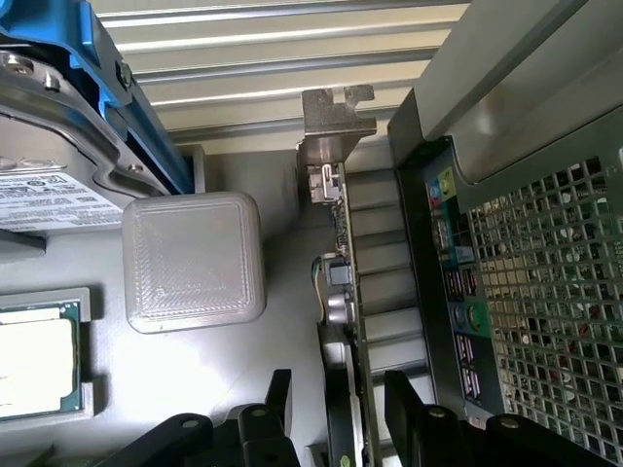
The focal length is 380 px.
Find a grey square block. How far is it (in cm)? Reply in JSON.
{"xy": [196, 263], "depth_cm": 7.9}
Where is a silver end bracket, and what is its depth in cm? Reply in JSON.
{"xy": [336, 123], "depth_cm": 10.2}
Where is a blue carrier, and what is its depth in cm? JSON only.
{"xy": [58, 29], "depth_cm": 7.4}
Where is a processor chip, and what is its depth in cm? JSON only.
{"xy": [35, 356], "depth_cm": 18.6}
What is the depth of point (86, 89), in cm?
9.1
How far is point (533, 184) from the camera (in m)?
0.135
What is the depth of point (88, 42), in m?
0.080
